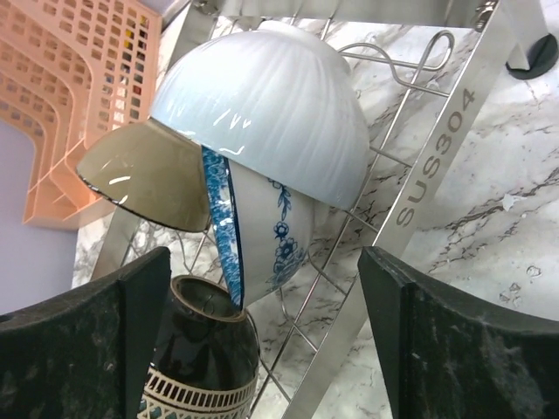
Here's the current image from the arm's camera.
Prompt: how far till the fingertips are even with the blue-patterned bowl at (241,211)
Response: 5 mm

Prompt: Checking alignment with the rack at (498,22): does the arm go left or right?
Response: right

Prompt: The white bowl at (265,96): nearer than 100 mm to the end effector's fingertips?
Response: yes

